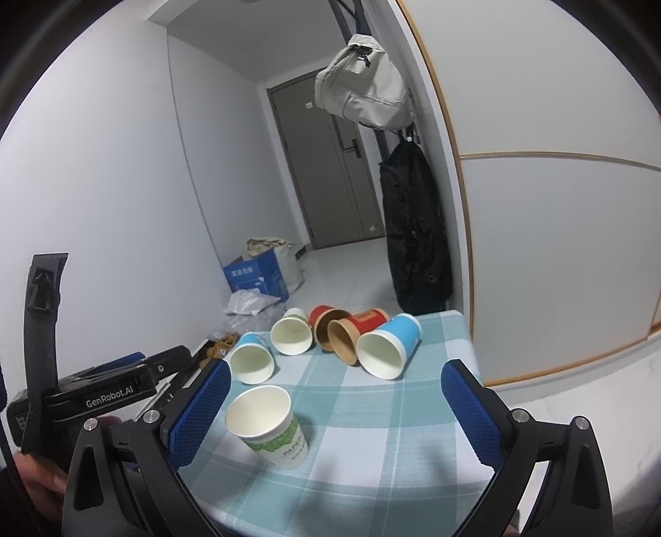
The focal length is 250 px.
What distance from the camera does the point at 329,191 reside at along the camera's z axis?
2612 millimetres

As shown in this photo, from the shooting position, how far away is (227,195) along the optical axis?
1670mm

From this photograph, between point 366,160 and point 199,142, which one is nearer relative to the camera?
point 199,142

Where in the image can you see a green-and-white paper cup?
(270, 425)

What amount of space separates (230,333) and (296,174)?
2.00 m

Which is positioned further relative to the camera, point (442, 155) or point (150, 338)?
point (150, 338)

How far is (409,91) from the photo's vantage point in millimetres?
453

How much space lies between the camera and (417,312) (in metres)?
0.67

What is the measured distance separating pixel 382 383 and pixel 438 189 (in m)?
0.47

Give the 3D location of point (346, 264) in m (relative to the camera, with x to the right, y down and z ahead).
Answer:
(0.075, -0.192, 2.169)

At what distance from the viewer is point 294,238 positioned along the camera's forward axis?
8.767 feet

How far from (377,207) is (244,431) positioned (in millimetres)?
2605

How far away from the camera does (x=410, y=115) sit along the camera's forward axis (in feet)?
1.48

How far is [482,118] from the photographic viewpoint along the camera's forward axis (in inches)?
12.55

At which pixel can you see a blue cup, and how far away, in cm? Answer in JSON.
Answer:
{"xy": [386, 346], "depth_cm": 31.9}

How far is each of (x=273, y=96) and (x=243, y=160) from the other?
1.11 meters

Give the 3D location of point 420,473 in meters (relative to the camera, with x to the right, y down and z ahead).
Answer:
(0.079, 0.177, 0.186)

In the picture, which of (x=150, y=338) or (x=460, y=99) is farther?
(x=150, y=338)

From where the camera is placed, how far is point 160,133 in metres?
1.04
